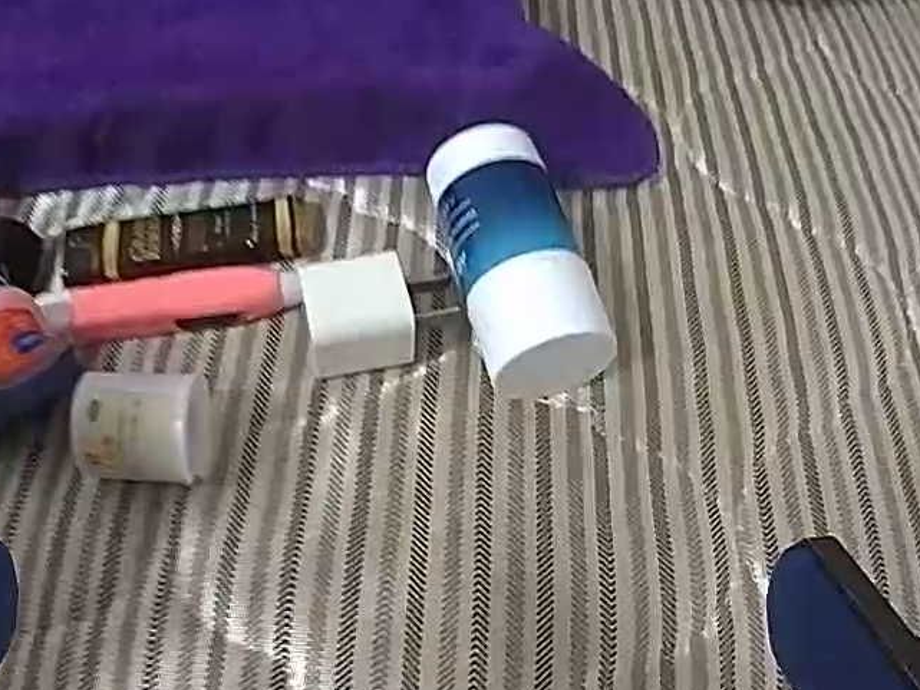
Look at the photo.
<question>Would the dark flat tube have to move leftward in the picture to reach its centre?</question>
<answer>no</answer>
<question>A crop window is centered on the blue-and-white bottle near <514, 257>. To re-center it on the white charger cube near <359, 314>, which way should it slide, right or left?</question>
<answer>left</answer>
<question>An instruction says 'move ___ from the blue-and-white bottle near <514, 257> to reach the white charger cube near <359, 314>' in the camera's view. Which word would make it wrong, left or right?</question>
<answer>right</answer>
